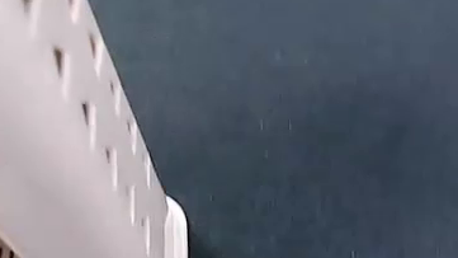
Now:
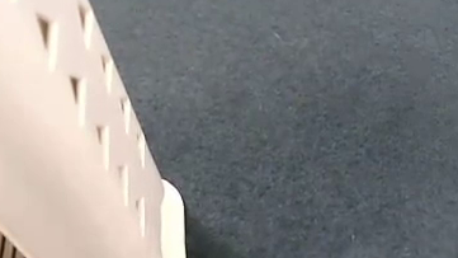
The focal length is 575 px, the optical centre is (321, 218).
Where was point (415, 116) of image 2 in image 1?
[413, 133]
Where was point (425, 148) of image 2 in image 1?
[423, 165]
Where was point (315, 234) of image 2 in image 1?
[315, 250]
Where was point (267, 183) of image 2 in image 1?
[268, 201]
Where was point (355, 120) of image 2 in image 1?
[354, 137]
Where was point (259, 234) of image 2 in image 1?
[260, 250]
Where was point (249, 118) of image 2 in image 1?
[250, 136]
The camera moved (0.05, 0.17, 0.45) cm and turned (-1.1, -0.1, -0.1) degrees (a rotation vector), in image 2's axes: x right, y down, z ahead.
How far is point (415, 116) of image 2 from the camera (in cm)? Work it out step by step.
In image 1: (413, 133)
Lens distortion: small
Corrected for the turn = (413, 133) rotated by (1.1, 0.1, 0.1) degrees = (414, 122)
Shift in y = 122 - 116 = 6 px, too small to triangulate
Estimated depth ≈ 23.1 cm
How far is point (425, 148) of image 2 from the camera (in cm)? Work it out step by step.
In image 1: (423, 165)
Lens distortion: small
Corrected for the turn = (423, 165) rotated by (1.1, 0.1, 0.1) degrees = (424, 154)
Shift in y = 154 - 148 = 6 px, too small to triangulate
Estimated depth ≈ 22.2 cm
